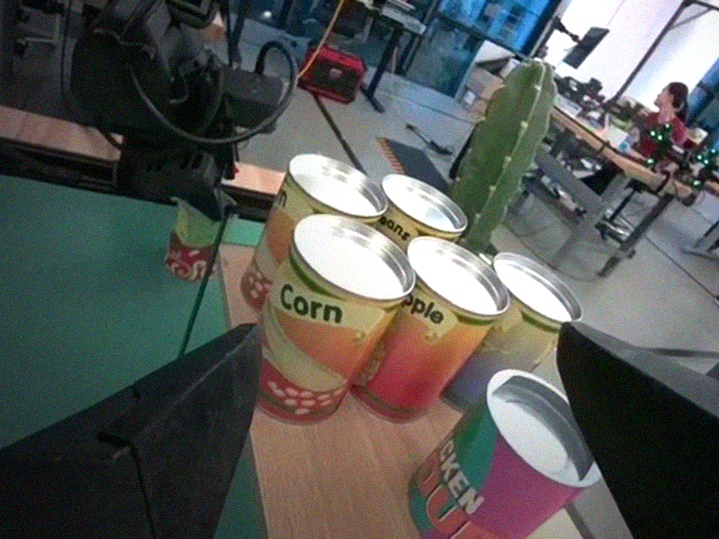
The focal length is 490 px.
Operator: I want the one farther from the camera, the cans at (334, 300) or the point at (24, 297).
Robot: The point at (24, 297).
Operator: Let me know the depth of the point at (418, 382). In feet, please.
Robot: 1.0 feet.
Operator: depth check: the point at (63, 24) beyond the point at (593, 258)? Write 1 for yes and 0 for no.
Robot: 0
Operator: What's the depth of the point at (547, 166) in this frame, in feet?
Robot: 11.5 feet.
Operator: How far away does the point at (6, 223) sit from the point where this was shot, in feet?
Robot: 1.6 feet.
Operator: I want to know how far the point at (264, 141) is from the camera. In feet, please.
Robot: 9.8 feet.
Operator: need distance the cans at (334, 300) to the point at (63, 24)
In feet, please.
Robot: 9.6 feet.
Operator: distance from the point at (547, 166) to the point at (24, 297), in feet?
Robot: 11.7 feet.
